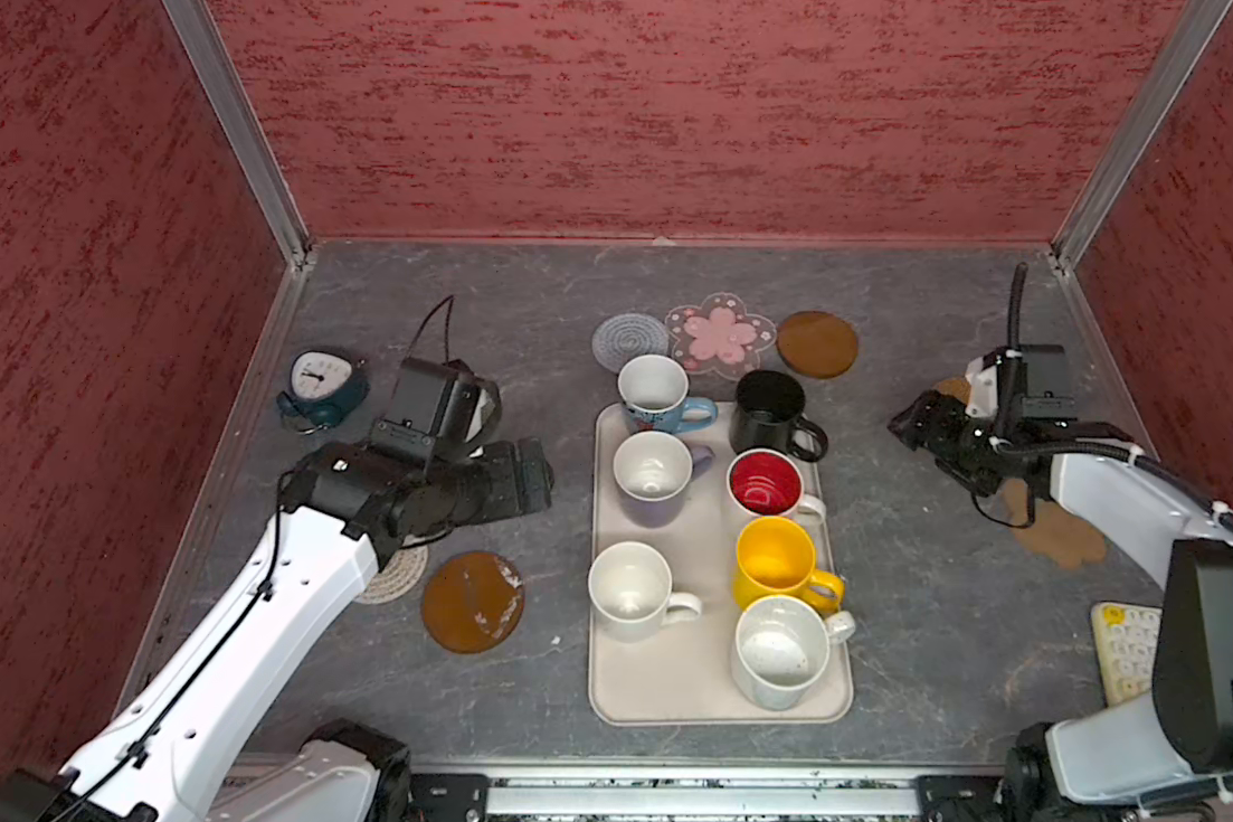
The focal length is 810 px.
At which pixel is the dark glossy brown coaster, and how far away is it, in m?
(473, 602), 0.888 m
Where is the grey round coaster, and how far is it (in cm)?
(618, 339), 111.9 cm
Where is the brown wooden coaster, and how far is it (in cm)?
(818, 345), 111.7 cm
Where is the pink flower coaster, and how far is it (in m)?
(723, 337), 1.127 m
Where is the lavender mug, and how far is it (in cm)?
(653, 471), 97.0 cm
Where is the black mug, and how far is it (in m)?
(767, 402), 0.954 m
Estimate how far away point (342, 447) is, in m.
0.563
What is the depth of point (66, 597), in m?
0.788
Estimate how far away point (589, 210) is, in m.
1.230
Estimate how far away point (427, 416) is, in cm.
59.7
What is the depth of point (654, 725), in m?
0.814
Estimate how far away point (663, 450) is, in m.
0.933
